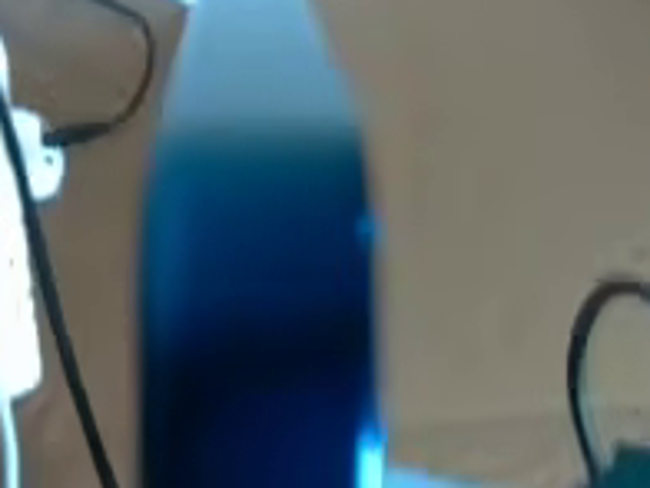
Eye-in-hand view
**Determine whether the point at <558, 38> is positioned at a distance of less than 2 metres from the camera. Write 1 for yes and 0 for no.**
1

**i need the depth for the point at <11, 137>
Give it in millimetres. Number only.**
536

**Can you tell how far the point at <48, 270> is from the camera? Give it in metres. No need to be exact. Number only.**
0.67

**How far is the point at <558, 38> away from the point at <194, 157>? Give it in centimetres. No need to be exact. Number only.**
89

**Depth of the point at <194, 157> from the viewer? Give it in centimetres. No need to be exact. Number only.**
6

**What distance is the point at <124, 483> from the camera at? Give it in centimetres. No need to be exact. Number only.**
73

